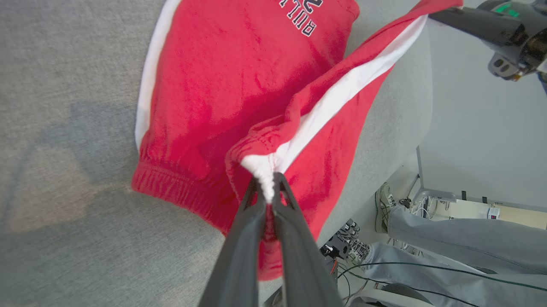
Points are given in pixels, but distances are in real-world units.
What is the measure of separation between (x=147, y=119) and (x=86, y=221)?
79mm

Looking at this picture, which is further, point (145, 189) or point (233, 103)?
point (233, 103)

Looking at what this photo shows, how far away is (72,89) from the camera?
4.92 inches

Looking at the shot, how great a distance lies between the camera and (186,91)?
145mm

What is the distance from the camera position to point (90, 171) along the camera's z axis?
5.22 inches

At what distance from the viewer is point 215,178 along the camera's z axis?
0.155 metres

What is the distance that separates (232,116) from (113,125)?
0.266 feet

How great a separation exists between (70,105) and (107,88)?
24 mm

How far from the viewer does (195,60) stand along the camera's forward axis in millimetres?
146

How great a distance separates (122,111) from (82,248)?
9.6cm

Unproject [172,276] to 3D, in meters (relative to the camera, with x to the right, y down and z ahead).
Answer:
(-0.087, 0.099, 0.176)

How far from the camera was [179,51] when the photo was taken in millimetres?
141

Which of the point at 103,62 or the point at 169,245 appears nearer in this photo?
the point at 103,62

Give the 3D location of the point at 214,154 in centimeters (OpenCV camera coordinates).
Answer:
(-4.4, -0.5, 15.6)

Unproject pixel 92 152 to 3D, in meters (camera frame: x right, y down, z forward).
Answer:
(-0.118, -0.006, 0.133)

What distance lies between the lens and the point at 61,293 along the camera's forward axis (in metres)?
0.125

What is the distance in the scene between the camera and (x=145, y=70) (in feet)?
0.465

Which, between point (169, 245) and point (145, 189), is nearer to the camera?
point (145, 189)

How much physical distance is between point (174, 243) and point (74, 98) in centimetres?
12.6

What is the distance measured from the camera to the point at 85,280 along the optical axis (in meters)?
0.134

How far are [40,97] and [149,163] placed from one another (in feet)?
0.234
